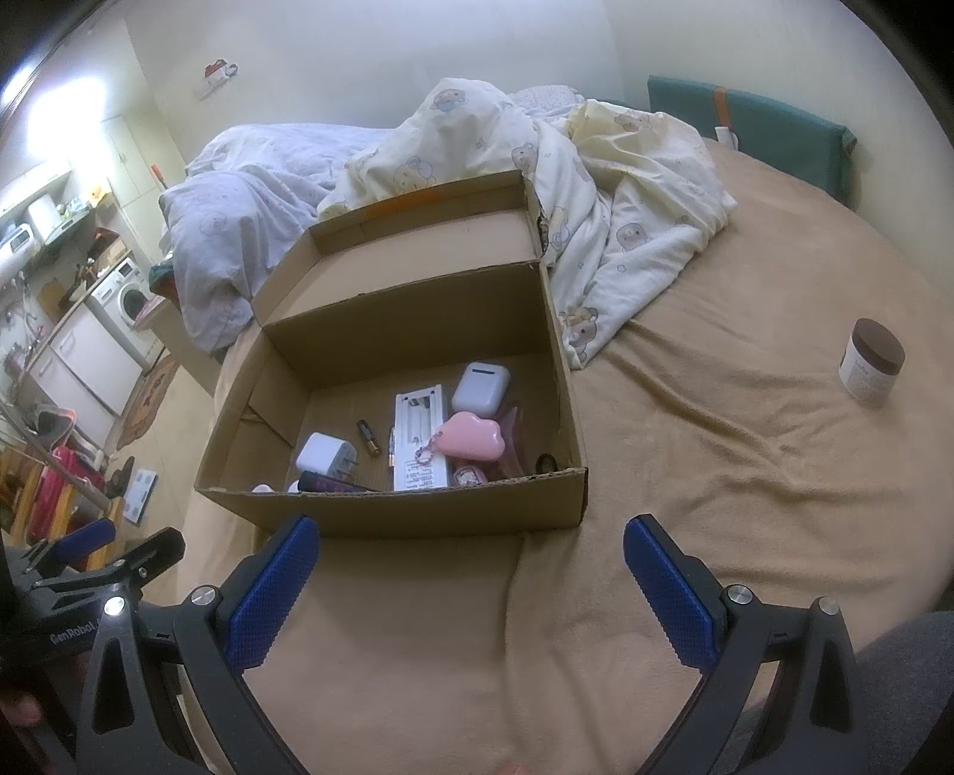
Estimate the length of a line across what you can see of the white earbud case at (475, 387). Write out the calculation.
Actual span ≈ 4.2 cm
Endpoints: (460, 381), (503, 399)
Apparent span = √((503 - 460)² + (399 - 381)²) = 47 px
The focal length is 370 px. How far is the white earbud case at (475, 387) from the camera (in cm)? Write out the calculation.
Depth = focal length × actual span / apparent span = 370 × 4.2 / 47 = 33.1 cm
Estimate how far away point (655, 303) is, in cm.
34.7
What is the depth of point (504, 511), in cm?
21.3
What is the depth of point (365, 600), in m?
0.244
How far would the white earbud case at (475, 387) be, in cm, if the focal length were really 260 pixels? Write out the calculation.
Depth = focal length × actual span / apparent span = 260 × 4.2 / 47 = 23.2 cm
